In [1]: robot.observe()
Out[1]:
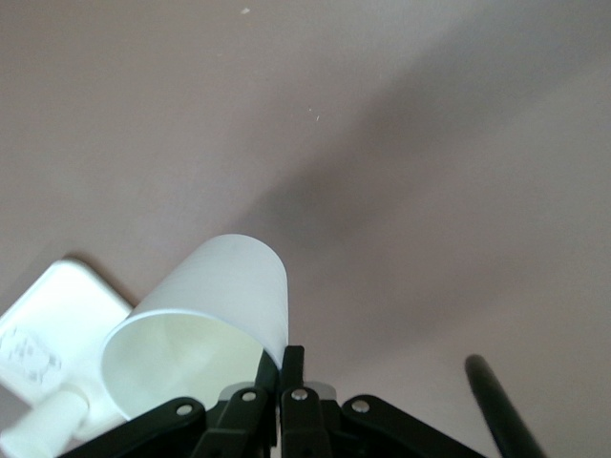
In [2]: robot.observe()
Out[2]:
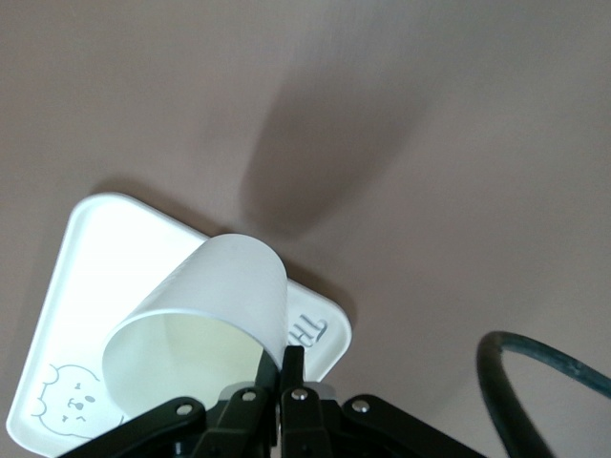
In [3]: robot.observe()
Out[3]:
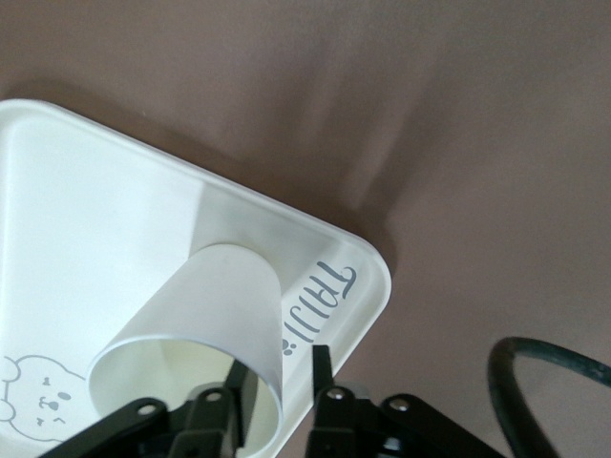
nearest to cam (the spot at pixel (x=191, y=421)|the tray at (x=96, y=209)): The spot at pixel (x=191, y=421)
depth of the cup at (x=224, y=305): 6 in
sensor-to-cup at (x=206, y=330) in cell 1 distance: 8 in
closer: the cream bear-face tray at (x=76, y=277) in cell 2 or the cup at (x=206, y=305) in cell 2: The cup
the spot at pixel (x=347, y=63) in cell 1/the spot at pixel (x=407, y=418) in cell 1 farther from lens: The spot at pixel (x=347, y=63) in cell 1
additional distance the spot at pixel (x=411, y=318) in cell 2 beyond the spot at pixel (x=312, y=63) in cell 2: 3 in
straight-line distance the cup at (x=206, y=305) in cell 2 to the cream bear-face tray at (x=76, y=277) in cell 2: 8 in
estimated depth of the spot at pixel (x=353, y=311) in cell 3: 9 in
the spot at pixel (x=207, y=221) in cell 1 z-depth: 15 in
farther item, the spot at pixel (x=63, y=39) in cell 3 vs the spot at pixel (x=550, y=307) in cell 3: The spot at pixel (x=550, y=307) in cell 3
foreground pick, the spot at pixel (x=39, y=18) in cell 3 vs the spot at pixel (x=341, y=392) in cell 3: The spot at pixel (x=341, y=392) in cell 3
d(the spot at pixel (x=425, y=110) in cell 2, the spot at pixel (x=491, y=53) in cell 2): 2 in
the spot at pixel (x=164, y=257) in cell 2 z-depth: 11 in
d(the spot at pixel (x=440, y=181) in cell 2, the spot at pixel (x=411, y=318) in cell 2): 4 in
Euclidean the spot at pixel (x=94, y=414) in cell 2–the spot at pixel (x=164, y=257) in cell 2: 8 in
